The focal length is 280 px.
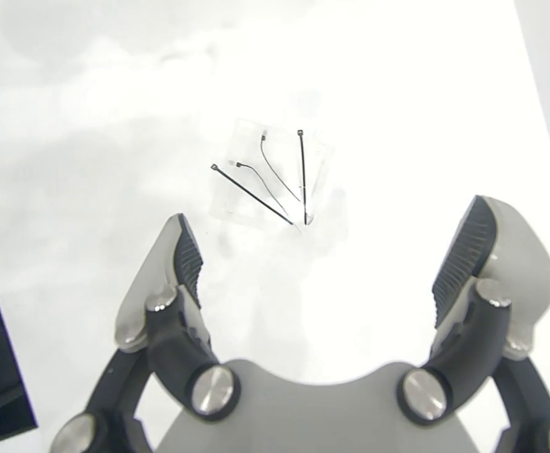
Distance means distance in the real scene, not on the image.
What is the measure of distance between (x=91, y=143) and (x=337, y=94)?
0.247 metres

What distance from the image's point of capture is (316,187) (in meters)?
0.285

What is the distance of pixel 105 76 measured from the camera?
0.935 ft

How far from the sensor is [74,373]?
31.7 centimetres

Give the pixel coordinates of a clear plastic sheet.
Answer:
(248, 136)

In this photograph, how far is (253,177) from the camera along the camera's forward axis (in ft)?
0.945

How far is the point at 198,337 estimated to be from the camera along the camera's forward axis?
0.084 metres

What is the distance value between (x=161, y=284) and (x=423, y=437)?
0.264 ft

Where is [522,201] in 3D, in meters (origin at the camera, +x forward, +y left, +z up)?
(0.269, -0.281, 0.027)

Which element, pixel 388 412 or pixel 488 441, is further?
pixel 488 441

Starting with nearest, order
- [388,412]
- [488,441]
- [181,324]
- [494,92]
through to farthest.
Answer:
[388,412] < [181,324] < [494,92] < [488,441]

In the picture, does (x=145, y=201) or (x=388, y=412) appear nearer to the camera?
(x=388, y=412)

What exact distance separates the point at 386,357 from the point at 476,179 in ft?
0.717

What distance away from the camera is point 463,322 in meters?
0.068

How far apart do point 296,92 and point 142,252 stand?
0.735 ft

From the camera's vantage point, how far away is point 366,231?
0.938 feet

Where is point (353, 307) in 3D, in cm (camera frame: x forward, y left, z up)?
(29.5, -8.6, -8.5)

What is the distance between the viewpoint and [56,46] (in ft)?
0.929
